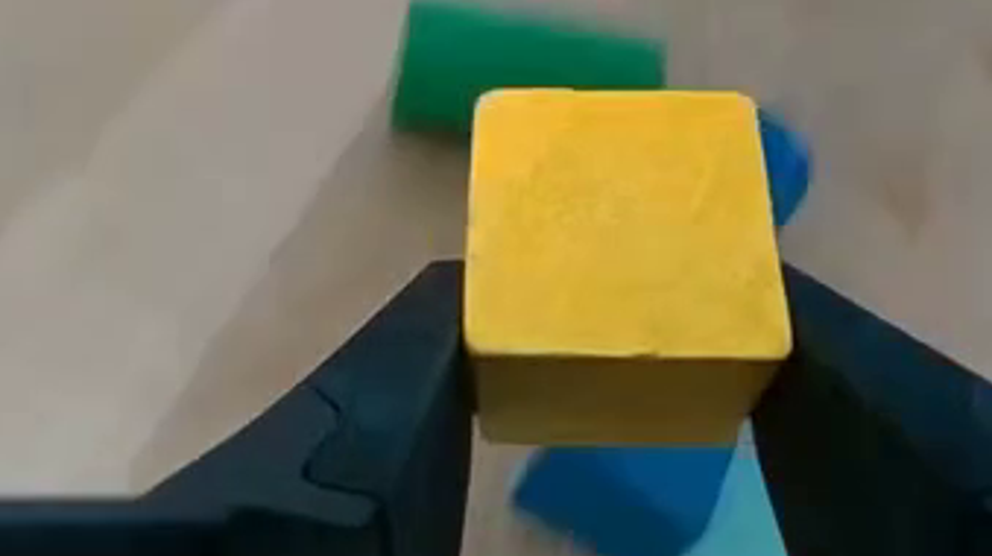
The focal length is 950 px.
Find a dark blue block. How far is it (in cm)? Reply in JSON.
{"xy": [624, 496], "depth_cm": 15.4}
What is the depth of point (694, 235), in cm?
8.9
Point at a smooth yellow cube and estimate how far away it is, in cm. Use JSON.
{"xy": [624, 273], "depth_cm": 8.7}
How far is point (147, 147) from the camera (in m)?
0.205
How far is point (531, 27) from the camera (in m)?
0.218
